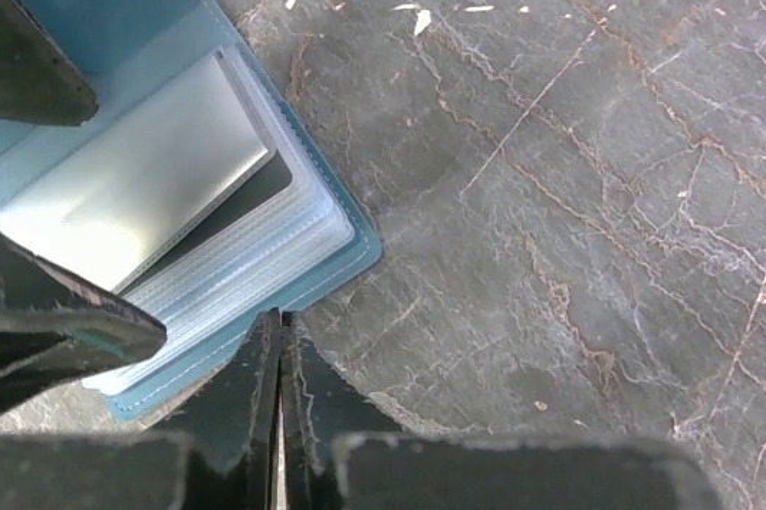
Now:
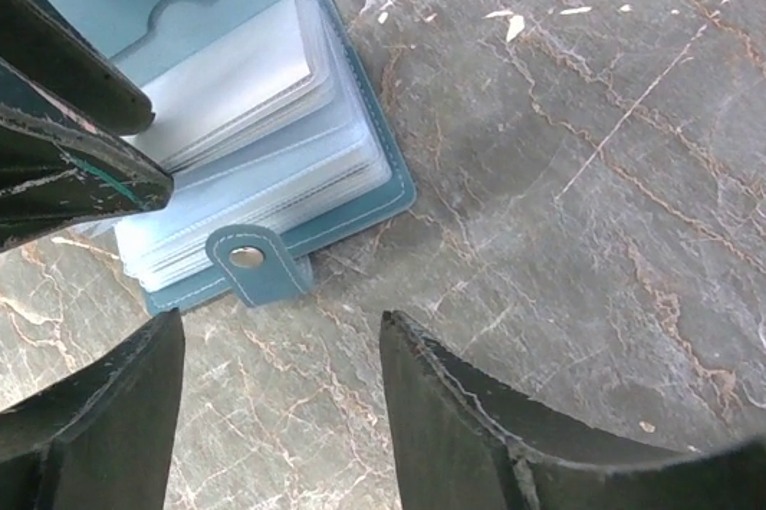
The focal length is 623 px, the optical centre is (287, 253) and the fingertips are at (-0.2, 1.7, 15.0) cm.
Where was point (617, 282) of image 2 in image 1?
[515, 273]
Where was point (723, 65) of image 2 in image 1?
[609, 70]
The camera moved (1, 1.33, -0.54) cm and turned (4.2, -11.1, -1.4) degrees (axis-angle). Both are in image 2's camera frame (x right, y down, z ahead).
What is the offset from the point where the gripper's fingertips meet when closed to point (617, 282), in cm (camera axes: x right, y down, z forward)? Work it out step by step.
Match in image 1: (515, 273)
Lens distortion: small
Corrected for the turn = (515, 273) rotated by (-4.2, 11.1, 1.4) degrees = (665, 331)
Disparity in y = 331 - 282 = 49 px
Pixels from centre = 331 - 253 = 78 px
Depth = (focal length · move down - pixels from centre · move ahead) / disparity = (623 · 1.33 - 78 · (-0.54)) / 49 = (828.59 - (-42.12)) / 49 = 870.71 / 49 = 17.8 cm
Right of the camera = (x - centre x) · depth / focal length = (617 - 287) · 17.8 / 623 = 9.4 cm
Down from the camera = (y - centre y) · depth / focal length = (282 - 253) · 17.8 / 623 = 0.8 cm
Offset = (right, down, depth) - fingertips = (9.4, 0.8, 17.8) - (-0.2, 1.7, 15.0) = (9.6, -0.9, 2.8) cm
Would closing now pinch that exact spot? no
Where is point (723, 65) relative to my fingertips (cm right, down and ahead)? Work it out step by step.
Match in image 1: (609, 70)
Lens distortion: small
Corrected for the turn = (609, 70) rotated by (-4.2, 11.1, 1.4) degrees = (777, 108)
Disparity in x = 777 - 723 = 54 px
Pixels from centre = 777 - 287 = 490 px
Depth = (focal length · move right - pixels from centre · move ahead) / disparity = (623 · 1 - 490 · (-0.54)) / 54 = (623 - (-264.6)) / 54 = 887.6 / 54 = 16.4 cm
Right of the camera = (x - centre x) · depth / focal length = (723 - 287) · 16.4 / 623 = 11.5 cm
Down from the camera = (y - centre y) · depth / focal length = (65 - 253) · 16.4 / 623 = -4.9 cm
Offset = (right, down, depth) - fingertips = (11.5, -4.9, 16.4) - (-0.2, 1.7, 15.0) = (11.7, -6.6, 1.4) cm
Would closing now pinch that exact spot? no
